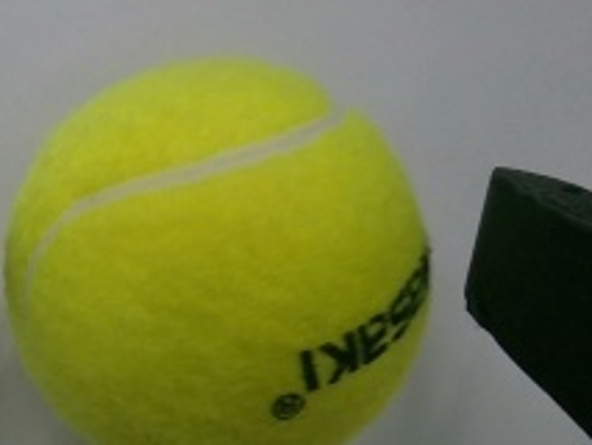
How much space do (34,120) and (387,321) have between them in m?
0.096

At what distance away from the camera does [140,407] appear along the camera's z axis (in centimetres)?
7.0

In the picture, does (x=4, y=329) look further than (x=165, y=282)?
Yes

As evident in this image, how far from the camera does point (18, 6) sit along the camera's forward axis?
141 millimetres

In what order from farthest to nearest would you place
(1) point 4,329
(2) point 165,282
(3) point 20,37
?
1. (3) point 20,37
2. (1) point 4,329
3. (2) point 165,282

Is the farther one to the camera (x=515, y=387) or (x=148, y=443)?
(x=515, y=387)

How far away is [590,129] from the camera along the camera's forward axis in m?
0.183

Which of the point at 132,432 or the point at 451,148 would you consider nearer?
the point at 132,432

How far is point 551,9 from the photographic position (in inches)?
7.78

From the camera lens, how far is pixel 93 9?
148 millimetres

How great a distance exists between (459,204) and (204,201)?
10.4 centimetres

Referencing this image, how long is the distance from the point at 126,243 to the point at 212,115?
0.063ft

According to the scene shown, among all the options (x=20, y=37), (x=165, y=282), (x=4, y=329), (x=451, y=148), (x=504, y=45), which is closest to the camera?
(x=165, y=282)

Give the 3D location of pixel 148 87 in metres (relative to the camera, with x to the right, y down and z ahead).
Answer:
(-0.020, -0.018, 0.079)

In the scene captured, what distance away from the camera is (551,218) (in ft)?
0.291

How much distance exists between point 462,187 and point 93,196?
0.369ft

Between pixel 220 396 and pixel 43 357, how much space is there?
25mm

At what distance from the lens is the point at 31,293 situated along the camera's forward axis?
73mm

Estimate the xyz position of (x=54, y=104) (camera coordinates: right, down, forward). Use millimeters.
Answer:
(-56, -28, 135)

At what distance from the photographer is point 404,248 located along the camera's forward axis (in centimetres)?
8.1

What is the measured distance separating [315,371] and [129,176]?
3.2 cm

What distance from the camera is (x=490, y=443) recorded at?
13.8 centimetres

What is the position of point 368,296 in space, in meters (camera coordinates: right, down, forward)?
(0.008, 0.009, 0.075)
